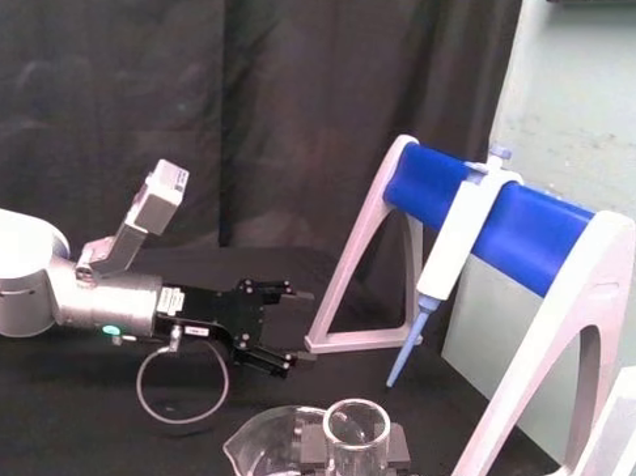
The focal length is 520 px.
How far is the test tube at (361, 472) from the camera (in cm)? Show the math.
Physical size ~ 1.6 cm
Endpoints: (326, 472), (386, 472)
Apparent size = 386 - 326 = 60 px
Depth = focal length * physical size / apparent size = 520 * 1.6 / 60 = 13.9 cm
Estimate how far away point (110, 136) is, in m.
0.781
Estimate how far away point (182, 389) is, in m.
0.546
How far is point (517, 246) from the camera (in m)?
0.410
